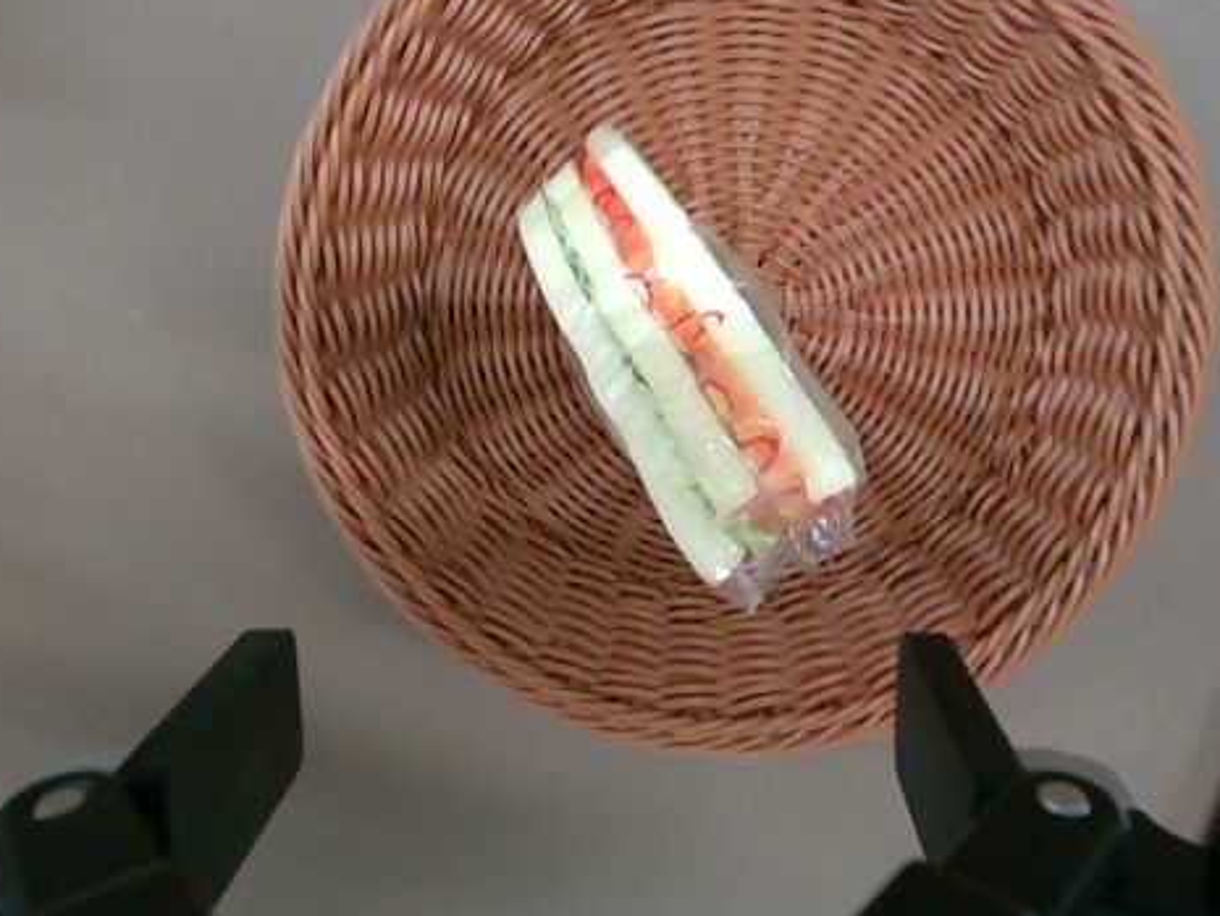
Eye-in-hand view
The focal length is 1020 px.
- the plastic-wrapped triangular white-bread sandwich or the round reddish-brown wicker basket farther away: the round reddish-brown wicker basket
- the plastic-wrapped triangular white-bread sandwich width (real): 5.1cm
